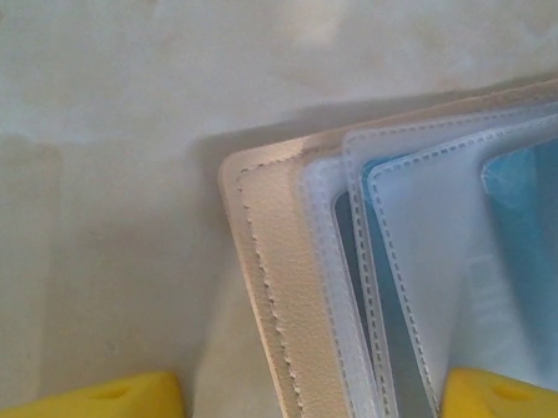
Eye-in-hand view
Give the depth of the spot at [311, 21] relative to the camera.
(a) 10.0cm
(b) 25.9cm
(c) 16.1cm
(a)
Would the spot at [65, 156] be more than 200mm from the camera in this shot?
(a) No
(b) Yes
(a)
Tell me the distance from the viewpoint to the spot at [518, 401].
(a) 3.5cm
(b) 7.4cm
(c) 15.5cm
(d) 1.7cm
(b)
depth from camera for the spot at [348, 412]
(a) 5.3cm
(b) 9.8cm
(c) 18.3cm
(b)
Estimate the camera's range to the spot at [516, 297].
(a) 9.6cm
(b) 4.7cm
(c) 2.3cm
(a)
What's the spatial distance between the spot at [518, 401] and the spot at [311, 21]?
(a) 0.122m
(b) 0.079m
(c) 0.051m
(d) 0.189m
(b)
